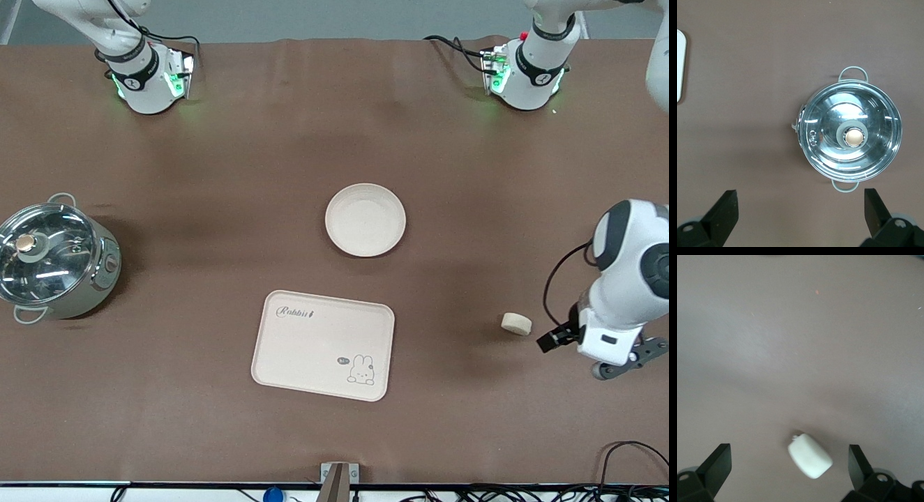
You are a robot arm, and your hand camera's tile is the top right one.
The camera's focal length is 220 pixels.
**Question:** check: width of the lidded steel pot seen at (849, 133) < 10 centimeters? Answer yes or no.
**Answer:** no

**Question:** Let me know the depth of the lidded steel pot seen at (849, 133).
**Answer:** 0.457 meters

